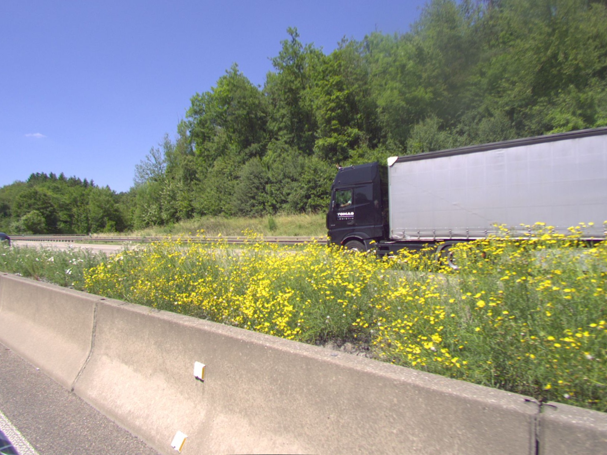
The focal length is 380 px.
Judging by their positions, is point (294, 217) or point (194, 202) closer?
point (294, 217)

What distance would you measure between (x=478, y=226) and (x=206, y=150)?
5310 centimetres

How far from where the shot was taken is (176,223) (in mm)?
48587

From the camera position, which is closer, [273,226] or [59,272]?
[59,272]

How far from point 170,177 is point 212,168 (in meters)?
10.5

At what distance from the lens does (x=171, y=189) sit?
47.4 meters

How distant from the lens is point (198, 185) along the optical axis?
5006 centimetres

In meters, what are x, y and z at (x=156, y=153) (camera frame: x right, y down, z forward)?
(-28.46, -13.94, 71.29)

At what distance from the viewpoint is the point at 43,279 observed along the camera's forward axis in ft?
19.3

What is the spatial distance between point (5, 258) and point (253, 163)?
1236 inches

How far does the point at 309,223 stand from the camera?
1227 inches

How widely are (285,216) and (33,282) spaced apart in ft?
98.4

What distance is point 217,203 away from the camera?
41277mm

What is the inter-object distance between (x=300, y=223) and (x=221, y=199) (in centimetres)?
1298

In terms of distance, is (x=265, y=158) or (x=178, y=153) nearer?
(x=265, y=158)

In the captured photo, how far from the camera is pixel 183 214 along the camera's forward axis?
150ft

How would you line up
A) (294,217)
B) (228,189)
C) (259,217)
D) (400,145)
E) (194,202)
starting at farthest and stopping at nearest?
1. (194,202)
2. (228,189)
3. (259,217)
4. (294,217)
5. (400,145)

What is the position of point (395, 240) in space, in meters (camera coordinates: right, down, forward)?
(3.42, 0.49, 14.50)

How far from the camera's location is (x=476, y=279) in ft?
9.35

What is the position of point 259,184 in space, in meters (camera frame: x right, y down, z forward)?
(-4.53, -4.24, 38.30)

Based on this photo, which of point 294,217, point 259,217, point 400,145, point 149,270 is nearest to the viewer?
point 149,270

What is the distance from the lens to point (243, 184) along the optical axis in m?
39.2

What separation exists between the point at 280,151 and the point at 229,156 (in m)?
6.30
